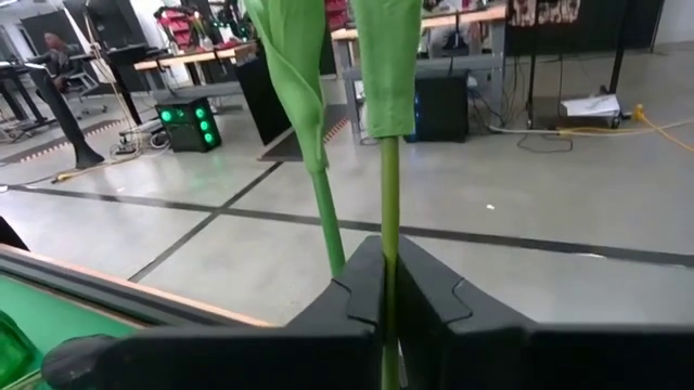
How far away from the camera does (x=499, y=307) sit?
6.2 cm

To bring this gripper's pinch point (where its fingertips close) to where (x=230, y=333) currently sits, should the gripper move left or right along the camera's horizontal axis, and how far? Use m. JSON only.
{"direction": "left", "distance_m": 0.022}

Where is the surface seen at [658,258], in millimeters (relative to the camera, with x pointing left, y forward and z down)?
(-1205, 1341, 257)

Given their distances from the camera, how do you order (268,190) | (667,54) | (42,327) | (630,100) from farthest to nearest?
(667,54), (630,100), (268,190), (42,327)

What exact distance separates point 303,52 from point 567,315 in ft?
4.617

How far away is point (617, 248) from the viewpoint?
55.89 inches

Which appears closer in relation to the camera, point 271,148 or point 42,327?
point 42,327

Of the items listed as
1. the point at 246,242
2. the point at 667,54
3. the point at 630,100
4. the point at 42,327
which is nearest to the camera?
the point at 42,327

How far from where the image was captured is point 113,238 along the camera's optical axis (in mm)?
2163

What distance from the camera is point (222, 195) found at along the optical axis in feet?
7.992

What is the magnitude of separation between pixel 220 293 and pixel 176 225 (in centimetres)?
80.9

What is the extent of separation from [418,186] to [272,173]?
3.603 ft

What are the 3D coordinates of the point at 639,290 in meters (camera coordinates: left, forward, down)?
(-1.035, 1.228, 0.350)

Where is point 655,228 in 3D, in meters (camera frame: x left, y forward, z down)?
(-1.317, 1.481, 0.154)

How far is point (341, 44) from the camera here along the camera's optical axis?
2786 mm

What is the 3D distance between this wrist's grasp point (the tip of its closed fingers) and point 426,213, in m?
1.794

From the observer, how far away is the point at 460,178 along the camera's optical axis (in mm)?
2120

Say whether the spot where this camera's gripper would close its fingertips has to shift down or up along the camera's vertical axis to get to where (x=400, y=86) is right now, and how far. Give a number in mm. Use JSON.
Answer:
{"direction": "up", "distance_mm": 45}

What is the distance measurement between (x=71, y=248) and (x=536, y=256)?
2576mm

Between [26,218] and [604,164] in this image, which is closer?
[604,164]

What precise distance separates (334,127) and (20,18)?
401.4 cm

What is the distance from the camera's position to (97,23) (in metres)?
3.244

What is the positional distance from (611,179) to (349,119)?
1.944m

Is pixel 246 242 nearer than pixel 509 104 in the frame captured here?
Yes

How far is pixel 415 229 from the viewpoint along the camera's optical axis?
69.16 inches

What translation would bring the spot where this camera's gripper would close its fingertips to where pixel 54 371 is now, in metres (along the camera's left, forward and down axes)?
(0.219, 0.141, 0.110)

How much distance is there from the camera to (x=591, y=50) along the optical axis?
3475mm
